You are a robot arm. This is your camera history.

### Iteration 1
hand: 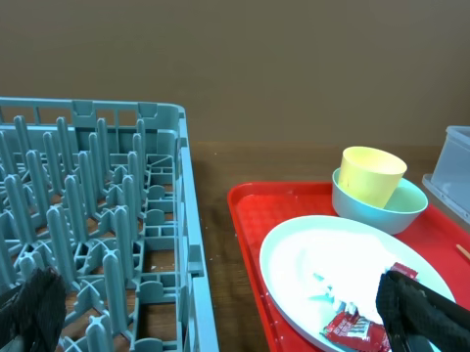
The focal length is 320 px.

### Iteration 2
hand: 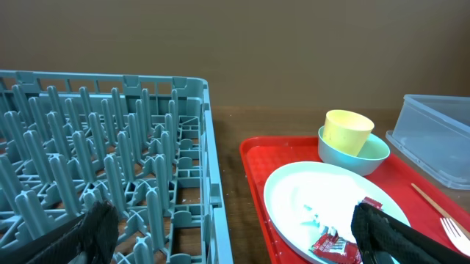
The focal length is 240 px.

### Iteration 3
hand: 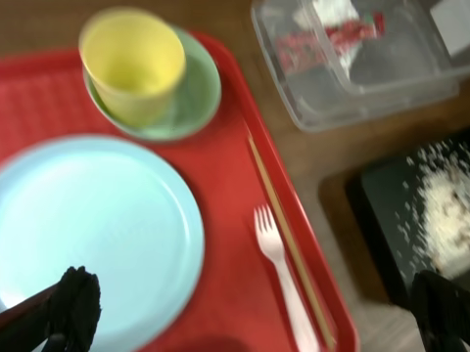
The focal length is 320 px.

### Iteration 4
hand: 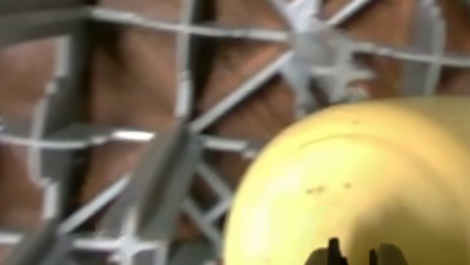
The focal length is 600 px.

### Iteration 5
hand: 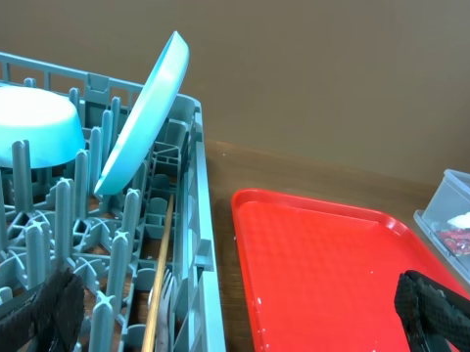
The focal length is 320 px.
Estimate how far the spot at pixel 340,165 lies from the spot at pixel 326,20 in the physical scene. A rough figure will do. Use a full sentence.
Taking depth into account, the spot at pixel 326,20 and the spot at pixel 340,165 are 12 in apart.
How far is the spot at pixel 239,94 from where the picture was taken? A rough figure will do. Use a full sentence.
From the lens, the spot at pixel 239,94 is about 24 in away.
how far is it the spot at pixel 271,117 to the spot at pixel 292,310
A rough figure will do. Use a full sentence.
The real-world distance between the spot at pixel 271,117 and the spot at pixel 292,310 is approximately 16 in.
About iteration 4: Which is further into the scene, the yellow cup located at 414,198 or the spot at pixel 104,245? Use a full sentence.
Out of the yellow cup located at 414,198 and the spot at pixel 104,245, the one further from the camera is the spot at pixel 104,245.
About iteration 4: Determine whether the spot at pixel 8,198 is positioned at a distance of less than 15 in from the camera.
Yes.
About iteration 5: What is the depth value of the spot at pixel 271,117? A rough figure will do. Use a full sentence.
From the lens, the spot at pixel 271,117 is about 25 in away.
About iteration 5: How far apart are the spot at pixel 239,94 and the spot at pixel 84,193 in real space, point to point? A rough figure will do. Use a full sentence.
A string stretched from the spot at pixel 239,94 to the spot at pixel 84,193 would measure 14 in.
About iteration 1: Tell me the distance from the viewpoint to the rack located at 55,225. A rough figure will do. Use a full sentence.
The rack located at 55,225 is at a depth of 10 in.
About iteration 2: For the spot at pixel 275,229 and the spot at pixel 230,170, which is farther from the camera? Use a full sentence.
Comparing how far the spot at pixel 275,229 and the spot at pixel 230,170 are from the camera, the farther is the spot at pixel 230,170.
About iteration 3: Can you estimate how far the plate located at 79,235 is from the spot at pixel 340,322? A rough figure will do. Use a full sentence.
The estimated distance from the plate located at 79,235 to the spot at pixel 340,322 is 11 in.
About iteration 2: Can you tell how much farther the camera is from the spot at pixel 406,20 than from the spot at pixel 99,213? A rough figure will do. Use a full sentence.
The depth of the spot at pixel 406,20 minus the depth of the spot at pixel 99,213 comes out to 20 in.
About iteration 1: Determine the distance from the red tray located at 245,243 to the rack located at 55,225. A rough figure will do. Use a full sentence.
The direct distance between the red tray located at 245,243 and the rack located at 55,225 works out to 8 in.
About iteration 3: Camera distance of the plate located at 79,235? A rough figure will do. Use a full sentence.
Seen from the camera, the plate located at 79,235 lies at a depth of 11 in.
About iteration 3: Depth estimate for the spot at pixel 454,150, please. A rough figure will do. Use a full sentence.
Seen from the camera, the spot at pixel 454,150 lies at a depth of 18 in.
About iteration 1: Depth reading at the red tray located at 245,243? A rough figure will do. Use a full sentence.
The red tray located at 245,243 lies at roughly 14 in from the camera.
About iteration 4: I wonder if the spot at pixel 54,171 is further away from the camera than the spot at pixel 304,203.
Yes.
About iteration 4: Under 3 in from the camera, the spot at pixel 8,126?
No.
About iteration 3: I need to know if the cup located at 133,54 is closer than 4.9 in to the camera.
No.
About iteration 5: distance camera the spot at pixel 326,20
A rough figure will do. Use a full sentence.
The estimated depth of the spot at pixel 326,20 from the camera is 22 in.
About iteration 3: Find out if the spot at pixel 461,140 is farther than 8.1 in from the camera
Yes.
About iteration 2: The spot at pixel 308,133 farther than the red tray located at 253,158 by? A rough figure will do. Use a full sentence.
The front-to-back separation from the red tray located at 253,158 back to the spot at pixel 308,133 is 4 in.
